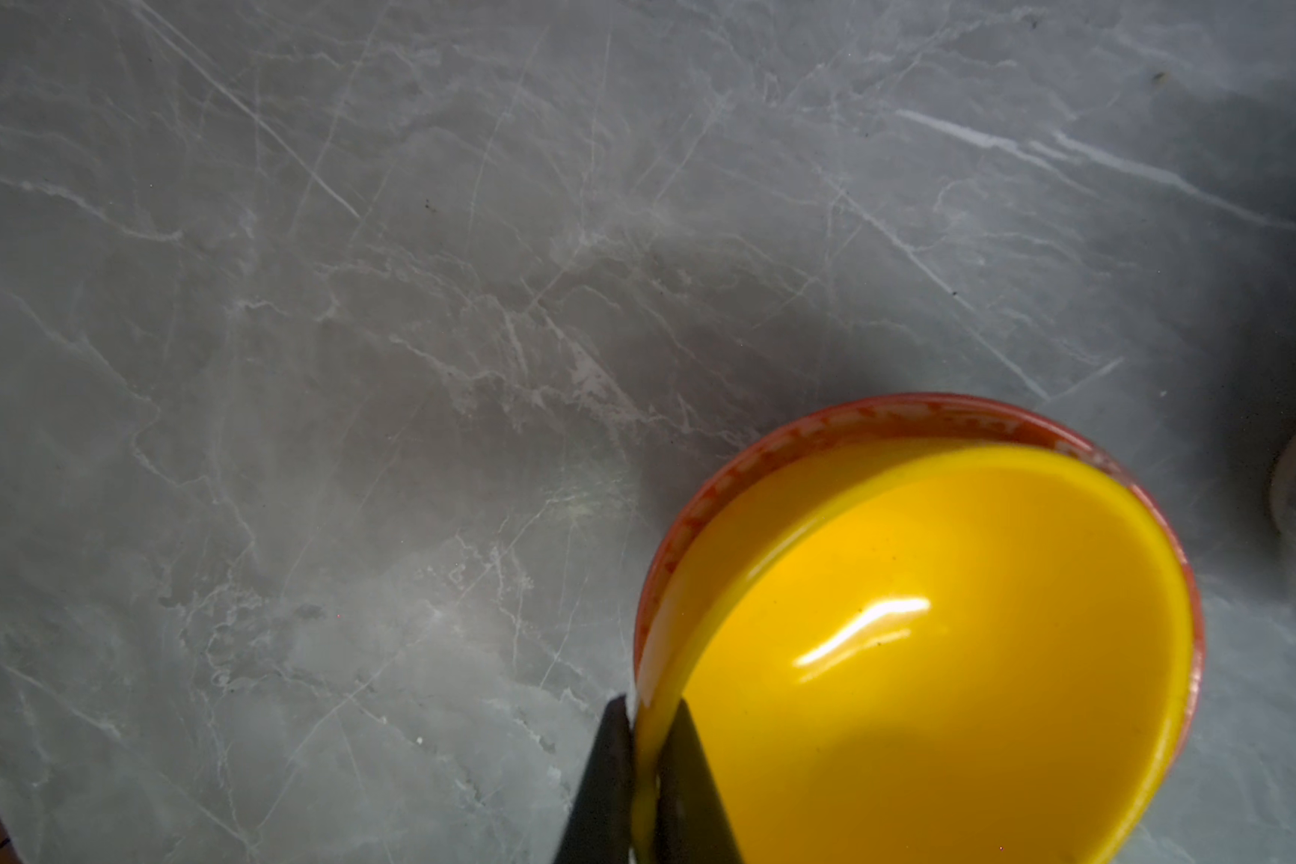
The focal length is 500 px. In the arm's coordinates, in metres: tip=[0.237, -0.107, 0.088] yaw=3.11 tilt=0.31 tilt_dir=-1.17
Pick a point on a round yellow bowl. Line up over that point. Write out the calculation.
Round yellow bowl: pixel (921, 633)
Going straight down, the gripper lands at: (674, 554)
Error right in the image ≈ 0.065 m
Error up in the image ≈ -0.001 m
Image right, in the arm's axes = (cos(yaw), sin(yaw)) = (cos(3.11), sin(3.11)) = (-1.000, 0.032)
Image up, in the arm's axes = (-sin(yaw), cos(yaw)) = (-0.032, -1.000)
Move = error right × image right + error up × image up = 0.065 × (-1.000, 0.032) + (-0.001) × (-0.032, -1.000) = (-0.065, 0.003) m
Target = tip + move = (0.237, -0.107) + (-0.065, 0.003) = (0.172, -0.104) m
Distance to move = √((-0.065)² + 0.003²) = 0.065 m
Lined up already (within 0.02 m)? 0.065 ≥ 0.02, so no
